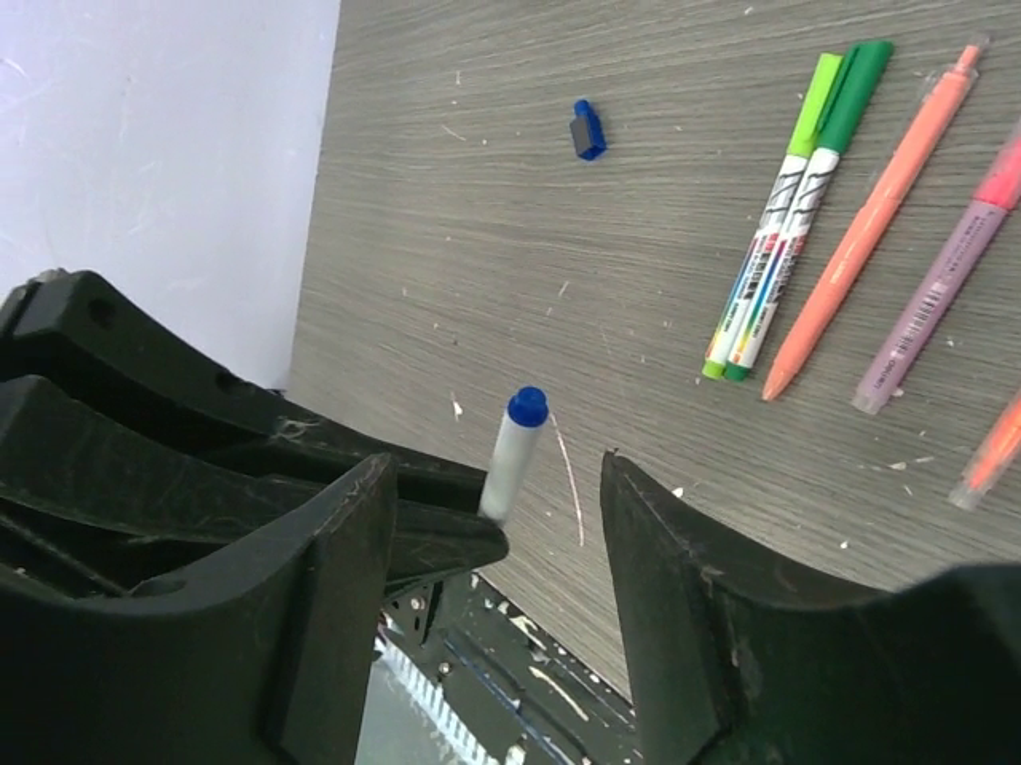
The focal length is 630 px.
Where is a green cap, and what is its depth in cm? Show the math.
Position in the image: (863, 64)
Edges: (832, 85), (869, 101)
Apparent size = √((869 − 832)² + (101 − 85)²) = 40 px
Physical size ≈ 1.5 cm
Depth = focal length × physical size ÷ apparent size = 630 × 1.5 ÷ 40 = 23.6 cm
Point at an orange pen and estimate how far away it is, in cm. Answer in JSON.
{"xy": [942, 104], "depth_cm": 21.9}
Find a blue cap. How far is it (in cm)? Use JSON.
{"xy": [530, 410], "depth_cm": 14.1}
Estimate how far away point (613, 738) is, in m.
0.333
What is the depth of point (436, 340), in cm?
47.4
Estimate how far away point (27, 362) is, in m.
0.130
